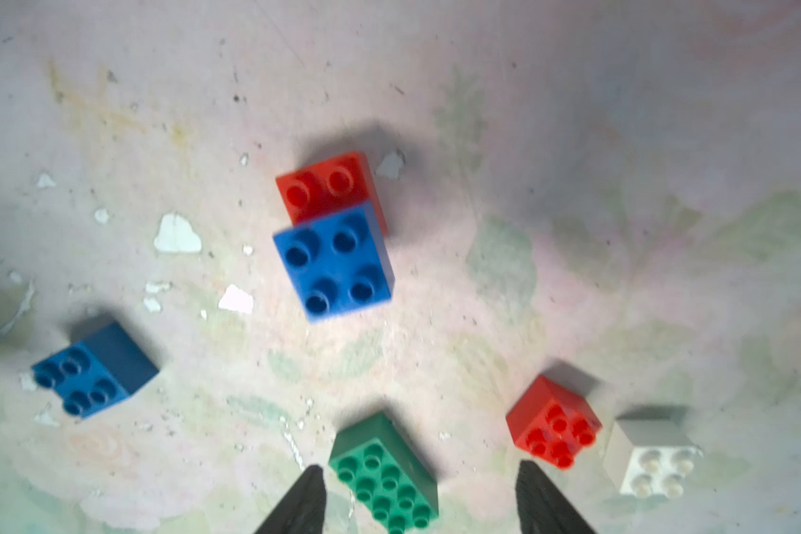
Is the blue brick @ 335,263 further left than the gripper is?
Yes.
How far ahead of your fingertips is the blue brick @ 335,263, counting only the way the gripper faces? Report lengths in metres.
Roughly 0.038 metres.
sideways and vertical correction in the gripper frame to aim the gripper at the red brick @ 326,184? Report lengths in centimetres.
Left 3.1 centimetres, then up 7.0 centimetres.
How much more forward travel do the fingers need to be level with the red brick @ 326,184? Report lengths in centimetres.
Roughly 5.2 centimetres.
